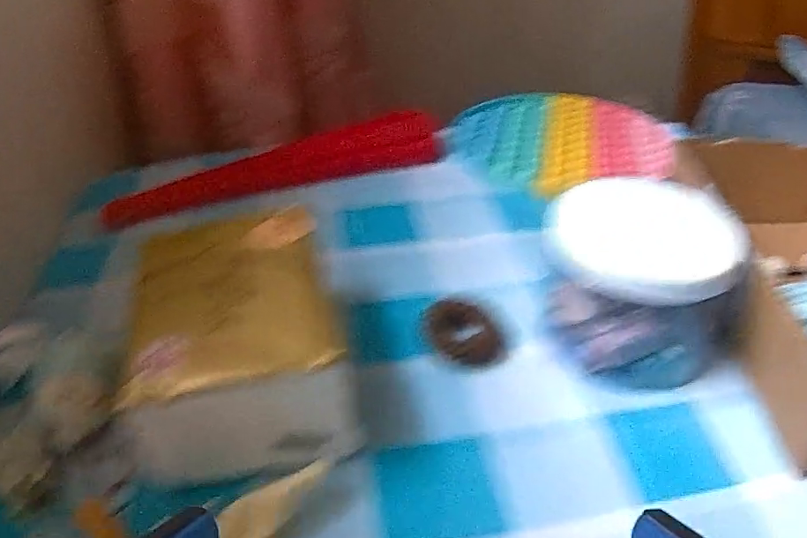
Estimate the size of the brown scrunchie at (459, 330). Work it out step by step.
Physical span ≈ 4.5 cm
Edges: (434, 303), (492, 361)
Apparent span = sqrt((492 - 434)^2 + (361 - 303)^2) = 82 px
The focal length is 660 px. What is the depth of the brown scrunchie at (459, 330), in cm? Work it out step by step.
Depth = focal length * physical span / apparent span = 660 * 4.5 / 82 = 36.2 cm
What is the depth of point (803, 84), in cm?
100.5
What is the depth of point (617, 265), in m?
0.288
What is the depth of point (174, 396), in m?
0.246
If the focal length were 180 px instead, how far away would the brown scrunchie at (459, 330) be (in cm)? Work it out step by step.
Depth = focal length * physical span / apparent span = 180 * 4.5 / 82 = 9.9 cm
